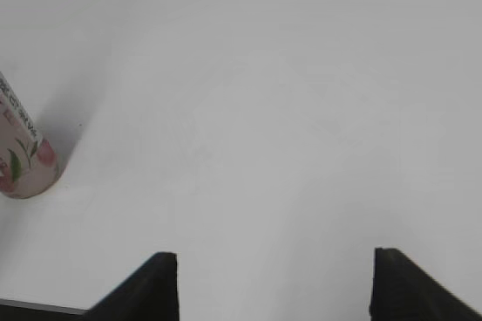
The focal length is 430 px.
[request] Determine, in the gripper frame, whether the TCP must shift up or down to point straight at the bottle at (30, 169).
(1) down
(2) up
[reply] (1) down
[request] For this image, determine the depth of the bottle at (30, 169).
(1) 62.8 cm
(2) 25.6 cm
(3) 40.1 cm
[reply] (3) 40.1 cm
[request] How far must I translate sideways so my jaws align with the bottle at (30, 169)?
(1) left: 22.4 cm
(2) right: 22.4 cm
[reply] (1) left: 22.4 cm
